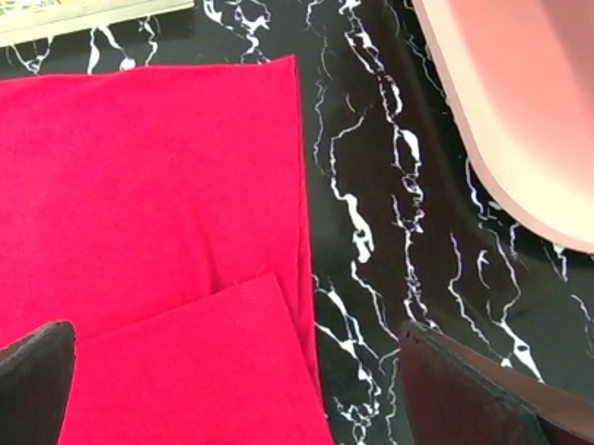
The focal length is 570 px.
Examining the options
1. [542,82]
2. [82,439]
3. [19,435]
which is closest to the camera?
[19,435]

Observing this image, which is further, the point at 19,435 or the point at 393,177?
the point at 393,177

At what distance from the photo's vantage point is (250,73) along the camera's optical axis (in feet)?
1.482

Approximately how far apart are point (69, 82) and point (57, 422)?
0.352 meters

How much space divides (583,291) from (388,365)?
0.152 metres

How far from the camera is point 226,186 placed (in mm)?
406

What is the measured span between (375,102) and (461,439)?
0.375 meters

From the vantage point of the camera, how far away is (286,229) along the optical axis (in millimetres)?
398

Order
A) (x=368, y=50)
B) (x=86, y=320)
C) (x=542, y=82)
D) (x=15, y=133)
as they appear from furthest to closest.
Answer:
1. (x=368, y=50)
2. (x=542, y=82)
3. (x=15, y=133)
4. (x=86, y=320)

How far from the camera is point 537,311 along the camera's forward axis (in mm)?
403

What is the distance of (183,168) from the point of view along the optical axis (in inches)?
16.05

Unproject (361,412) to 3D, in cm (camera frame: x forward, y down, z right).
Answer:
(35.8, 11.9, 4.0)

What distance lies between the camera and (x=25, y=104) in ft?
1.355

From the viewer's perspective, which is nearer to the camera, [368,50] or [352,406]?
[352,406]

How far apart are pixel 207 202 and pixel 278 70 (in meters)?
0.127

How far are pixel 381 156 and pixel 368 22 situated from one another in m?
0.128

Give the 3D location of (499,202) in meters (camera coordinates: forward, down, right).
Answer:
(0.414, -0.014, 0.140)

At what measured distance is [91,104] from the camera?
42.0 centimetres

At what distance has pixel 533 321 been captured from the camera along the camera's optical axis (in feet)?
1.312

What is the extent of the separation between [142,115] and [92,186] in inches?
2.64

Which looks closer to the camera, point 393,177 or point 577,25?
point 393,177

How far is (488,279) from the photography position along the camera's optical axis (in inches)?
16.08

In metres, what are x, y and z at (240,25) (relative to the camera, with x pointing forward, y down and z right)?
(0.473, -0.160, -0.047)
